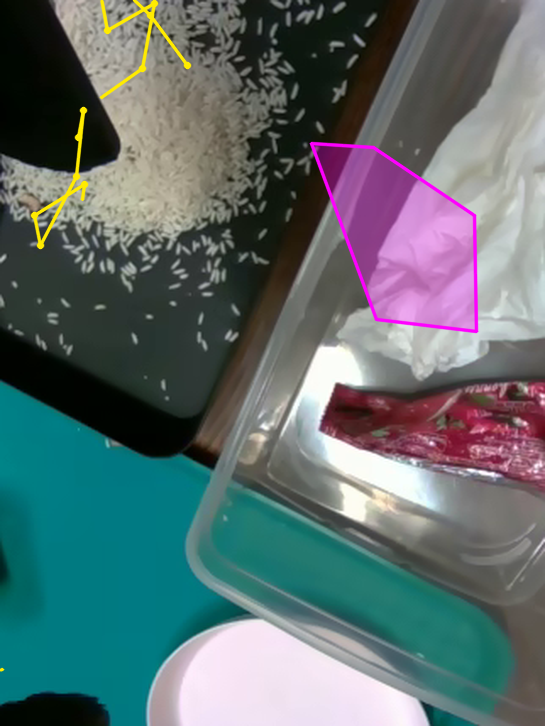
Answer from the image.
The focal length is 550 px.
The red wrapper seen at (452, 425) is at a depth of twenty-six centimetres.
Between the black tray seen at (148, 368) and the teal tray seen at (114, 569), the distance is fourteen centimetres.
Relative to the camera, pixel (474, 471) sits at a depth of twenty-six centimetres.
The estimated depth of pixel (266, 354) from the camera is thirty centimetres.
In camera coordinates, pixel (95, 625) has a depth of thirty-six centimetres.
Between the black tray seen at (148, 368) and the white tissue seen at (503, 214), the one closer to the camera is the white tissue.
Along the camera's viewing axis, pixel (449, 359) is twenty-seven centimetres out.
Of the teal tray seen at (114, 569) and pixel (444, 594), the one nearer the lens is pixel (444, 594).
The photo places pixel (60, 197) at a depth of thirty-one centimetres.
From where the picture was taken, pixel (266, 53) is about twenty-eight centimetres away.
